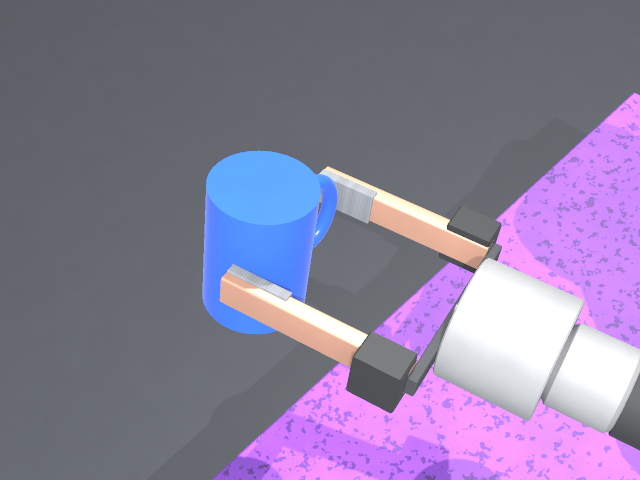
[request] What's the camera depth reading for the mug @ (x=262, y=226) in cm? A rough figure will do.
[reply] Approx. 50 centimetres
[request] From where this photo was taken, how far away is pixel (x=182, y=448) in cm? A rough figure will do.
[reply] Approx. 141 centimetres
[request] What's the distance from my viewpoint to pixel (x=9, y=252) in cm? A rough figure will do.
[reply] Approx. 169 centimetres
[request] How far is the mug @ (x=262, y=226) from pixel (x=445, y=384) in cm? A rough figure will do.
[reply] Approx. 24 centimetres
[request] Give me the range from the camera to pixel (x=445, y=384). I need it in cm. A rough figure will do.
[reply] Approx. 67 centimetres
[request] If I'm looking through this camera, how far away is pixel (x=560, y=86) in cm? A rough figure will do.
[reply] Approx. 176 centimetres
